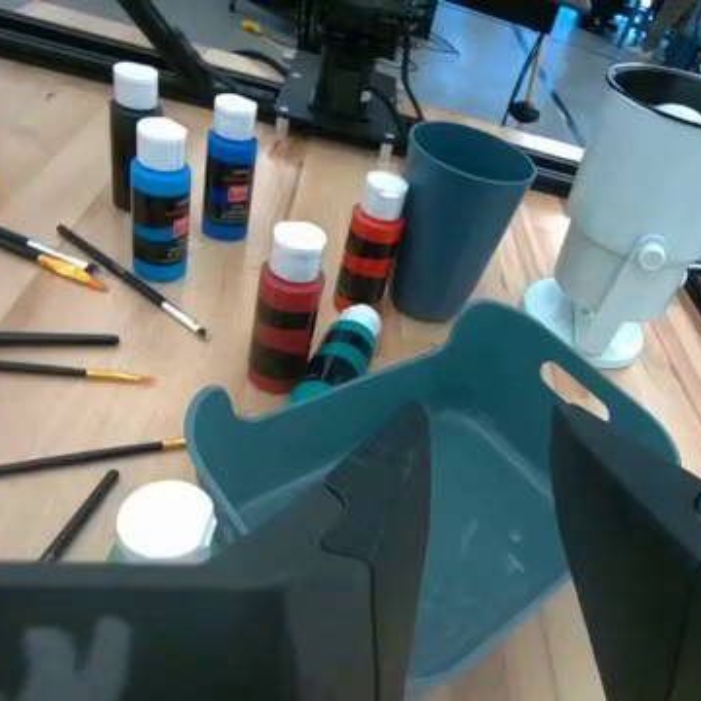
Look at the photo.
| the blue bottle at [158, 168] L/R of the jaws | left |
| wrist cam up-down from the gripper's centerline to the blue bottle at [158, 168] (meters; use signs: + is down) | -0.028 |
| wrist frame vert delta from the gripper axis to the tray at [495, 567] (meters; positive means down) | +0.156 |
| the red bottle at [293, 279] lateral position vs fingertips (meters; count right as positive) | -0.087 |
| the blue bottle at [158, 168] forward offset from the fingertips along the gripper's pointing direction (meters) | 0.283 |
